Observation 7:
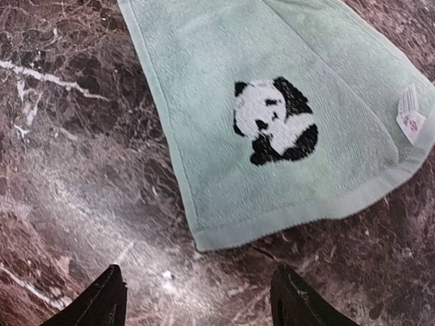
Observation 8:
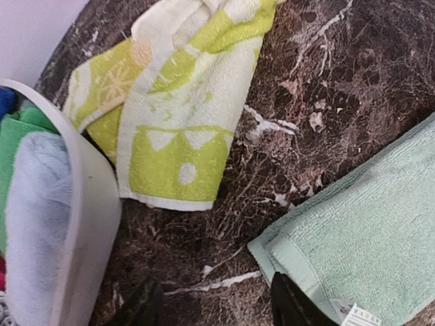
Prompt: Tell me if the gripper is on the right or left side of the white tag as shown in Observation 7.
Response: left

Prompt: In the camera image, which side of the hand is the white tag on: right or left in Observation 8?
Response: right

